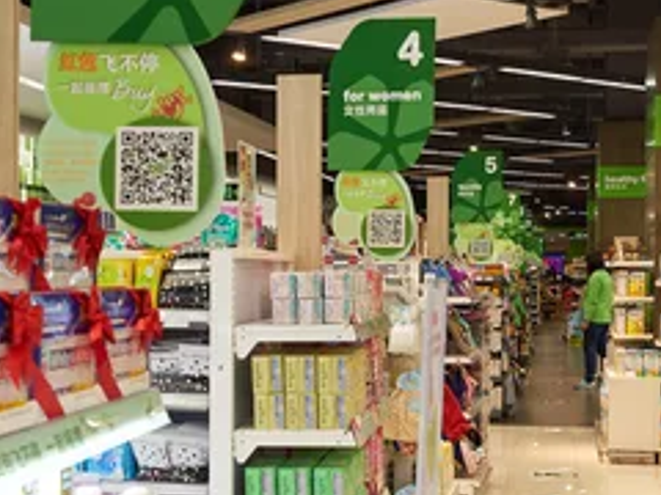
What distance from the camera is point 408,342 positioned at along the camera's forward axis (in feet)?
19.3

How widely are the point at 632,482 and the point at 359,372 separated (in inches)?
239

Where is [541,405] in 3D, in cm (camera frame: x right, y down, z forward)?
(268, 201, 1595)

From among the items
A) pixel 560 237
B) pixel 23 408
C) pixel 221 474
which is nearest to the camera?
pixel 23 408

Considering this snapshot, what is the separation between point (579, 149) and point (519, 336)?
1156 centimetres

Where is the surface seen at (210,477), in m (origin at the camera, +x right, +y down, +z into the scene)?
(-0.40, 0.77, 4.23)

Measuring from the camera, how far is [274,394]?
428cm

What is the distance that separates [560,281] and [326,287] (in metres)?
47.7

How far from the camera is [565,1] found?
34.6 ft

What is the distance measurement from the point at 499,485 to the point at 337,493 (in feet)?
19.2

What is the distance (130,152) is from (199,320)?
104cm

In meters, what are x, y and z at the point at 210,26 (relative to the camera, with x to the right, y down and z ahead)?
(-0.29, -0.54, 3.14)

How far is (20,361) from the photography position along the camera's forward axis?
1.81 metres

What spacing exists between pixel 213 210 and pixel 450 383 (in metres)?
5.74

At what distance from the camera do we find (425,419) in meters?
2.67

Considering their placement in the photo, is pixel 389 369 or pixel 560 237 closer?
pixel 389 369

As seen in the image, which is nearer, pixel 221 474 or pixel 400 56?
pixel 221 474

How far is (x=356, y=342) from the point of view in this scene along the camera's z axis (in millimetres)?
4663

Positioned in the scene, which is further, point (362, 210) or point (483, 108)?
point (483, 108)

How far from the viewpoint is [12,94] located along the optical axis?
103 inches

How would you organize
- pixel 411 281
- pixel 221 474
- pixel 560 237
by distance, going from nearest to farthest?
pixel 221 474, pixel 411 281, pixel 560 237

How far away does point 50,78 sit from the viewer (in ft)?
11.2

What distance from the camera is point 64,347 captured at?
79.4 inches
